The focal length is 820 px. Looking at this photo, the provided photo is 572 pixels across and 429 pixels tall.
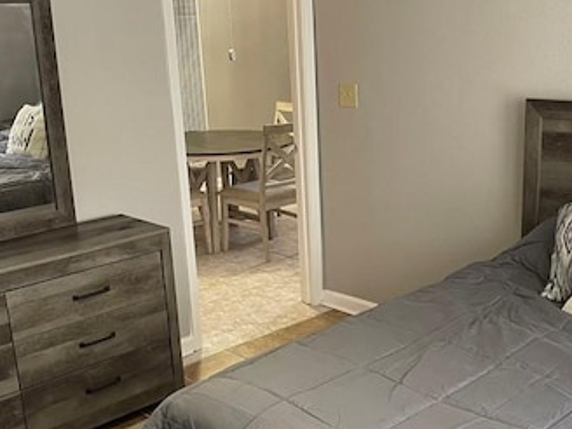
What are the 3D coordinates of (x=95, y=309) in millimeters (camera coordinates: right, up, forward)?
(-736, -369, 3194)

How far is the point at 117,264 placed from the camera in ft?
10.6

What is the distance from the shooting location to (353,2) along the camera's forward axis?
3.98m

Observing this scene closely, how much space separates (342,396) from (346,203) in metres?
2.23

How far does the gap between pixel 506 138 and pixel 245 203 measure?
2.24m

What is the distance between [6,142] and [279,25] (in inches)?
146

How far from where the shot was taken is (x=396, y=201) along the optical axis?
13.2 ft

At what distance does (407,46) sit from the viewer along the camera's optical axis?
12.5 ft

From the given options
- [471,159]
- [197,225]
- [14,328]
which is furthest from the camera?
[197,225]

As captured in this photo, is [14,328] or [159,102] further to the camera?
[159,102]

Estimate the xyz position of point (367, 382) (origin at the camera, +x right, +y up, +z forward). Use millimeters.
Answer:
(223, -462, 2214)

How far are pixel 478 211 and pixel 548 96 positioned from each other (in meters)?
0.62

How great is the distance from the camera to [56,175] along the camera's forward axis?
3400 mm

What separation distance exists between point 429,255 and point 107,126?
162 centimetres

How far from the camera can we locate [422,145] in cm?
383

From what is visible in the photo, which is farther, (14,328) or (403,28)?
(403,28)

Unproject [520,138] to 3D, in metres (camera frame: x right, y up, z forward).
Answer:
(1.00, 0.32, 3.45)

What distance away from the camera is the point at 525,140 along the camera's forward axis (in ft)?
11.1

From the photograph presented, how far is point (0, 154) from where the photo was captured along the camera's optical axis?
3.28m

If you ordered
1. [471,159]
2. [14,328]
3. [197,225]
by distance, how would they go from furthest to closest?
[197,225] > [471,159] > [14,328]

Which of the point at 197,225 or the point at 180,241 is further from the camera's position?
the point at 197,225

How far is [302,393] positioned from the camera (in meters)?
2.16

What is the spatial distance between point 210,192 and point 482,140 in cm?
246
